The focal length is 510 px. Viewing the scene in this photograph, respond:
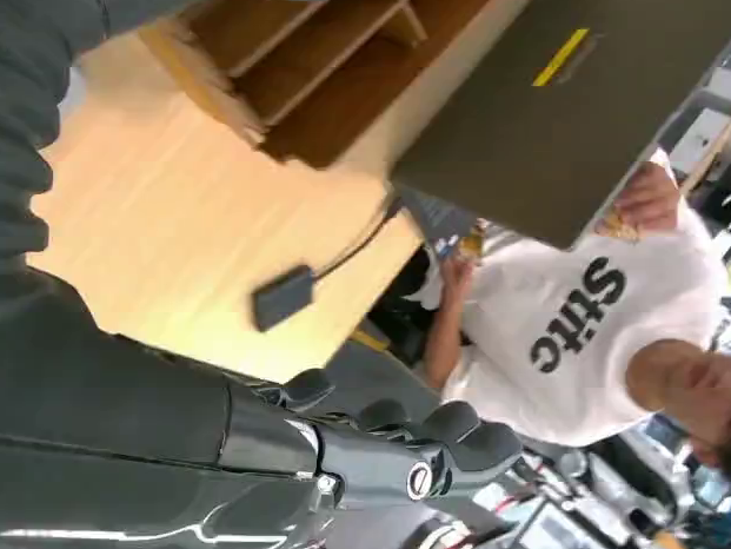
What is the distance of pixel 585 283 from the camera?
0.864 meters

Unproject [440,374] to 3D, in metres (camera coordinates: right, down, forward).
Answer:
(0.156, 0.205, 1.039)

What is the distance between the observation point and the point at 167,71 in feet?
1.098

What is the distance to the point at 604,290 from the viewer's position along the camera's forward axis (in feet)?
2.774

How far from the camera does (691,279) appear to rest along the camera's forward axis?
30.55 inches

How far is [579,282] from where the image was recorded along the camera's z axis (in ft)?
2.857

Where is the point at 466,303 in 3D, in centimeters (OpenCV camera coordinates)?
(20.2, 5.7, 100.3)

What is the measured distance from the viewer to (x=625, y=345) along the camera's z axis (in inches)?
32.01

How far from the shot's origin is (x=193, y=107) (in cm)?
36.4

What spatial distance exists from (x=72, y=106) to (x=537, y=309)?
791 millimetres

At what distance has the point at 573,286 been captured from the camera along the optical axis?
0.876 m

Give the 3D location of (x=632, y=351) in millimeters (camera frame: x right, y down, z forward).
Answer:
(439, 127, 810)

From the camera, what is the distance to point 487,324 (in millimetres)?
971
